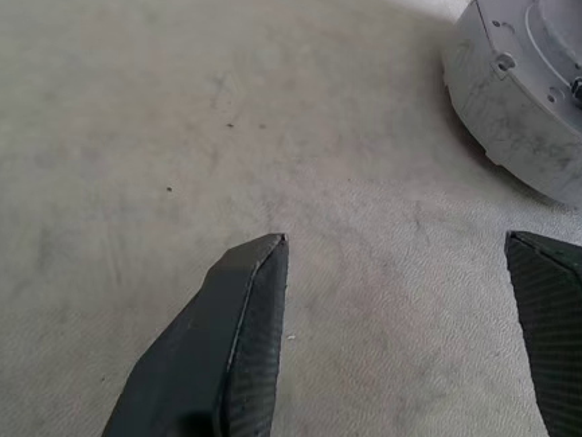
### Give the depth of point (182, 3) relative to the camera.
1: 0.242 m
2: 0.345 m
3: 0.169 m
3

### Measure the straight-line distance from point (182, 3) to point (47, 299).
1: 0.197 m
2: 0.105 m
2

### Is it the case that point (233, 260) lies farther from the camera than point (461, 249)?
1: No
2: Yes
1

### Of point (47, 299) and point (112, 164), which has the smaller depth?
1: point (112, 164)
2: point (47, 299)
2

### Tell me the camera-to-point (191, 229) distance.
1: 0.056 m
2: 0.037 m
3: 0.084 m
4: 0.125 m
4

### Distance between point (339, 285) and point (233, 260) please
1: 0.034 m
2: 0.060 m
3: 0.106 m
1

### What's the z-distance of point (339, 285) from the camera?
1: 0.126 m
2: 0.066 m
1

